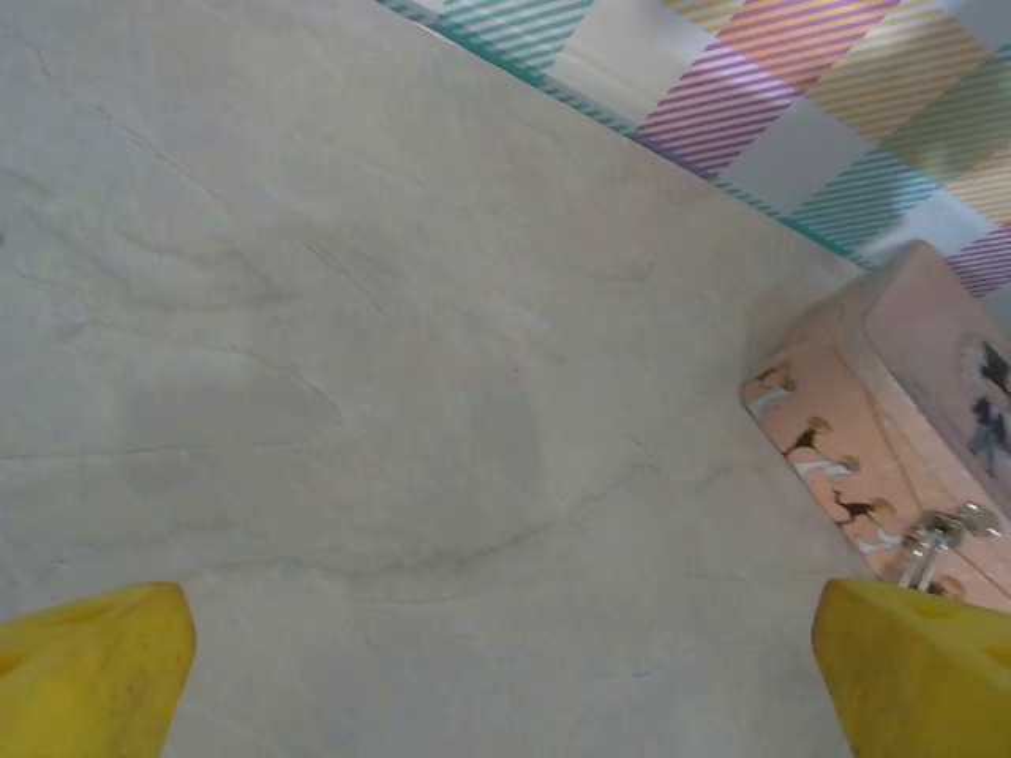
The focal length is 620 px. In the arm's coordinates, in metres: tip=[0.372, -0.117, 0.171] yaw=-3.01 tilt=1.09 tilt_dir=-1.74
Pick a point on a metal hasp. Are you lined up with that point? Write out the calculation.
Metal hasp: pixel (939, 532)
Spot straight below the gripper: (274, 697)
Offset right in the image ≈ 0.331 m
Offset up in the image ≈ 0.089 m
Image right, in the arm's axes = (cos(yaw), sin(yaw)) = (cos(-3.01), sin(-3.01)) = (-0.991, -0.131)
Image up, in the arm's axes = (-sin(yaw), cos(yaw)) = (0.131, -0.991)
Move = offset right · image right + offset up · image up = 0.331 · (-0.991, -0.131) + 0.089 · (0.131, -0.991) = (-0.316, -0.132) m
New position = tip + move = (0.372, -0.117) + (-0.316, -0.132) = (0.056, -0.249) m
Length of the move = √((-0.316)² + (-0.132)²) = 0.342 m
Lined up (within 0.02 m)? 0.342 ≥ 0.02, so no
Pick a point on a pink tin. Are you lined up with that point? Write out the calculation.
Pink tin: pixel (882, 398)
Spot straight below the gripper: (274, 697)
Offset right in the image ≈ 0.269 m
Offset up in the image ≈ 0.145 m
Image right, in the arm's axes = (cos(yaw), sin(yaw)) = (cos(-3.01), sin(-3.01)) = (-0.991, -0.131)
Image up, in the arm's axes = (-sin(yaw), cos(yaw)) = (0.131, -0.991)
Move = offset right · image right + offset up · image up = 0.269 · (-0.991, -0.131) + 0.145 · (0.131, -0.991) = (-0.248, -0.179) m
New position = tip + move = (0.372, -0.117) + (-0.248, -0.179) = (0.124, -0.296) m
Length of the move = √((-0.248)² + (-0.179)²) = 0.306 m
Lined up (within 0.02 m)? 0.306 ≥ 0.02, so no
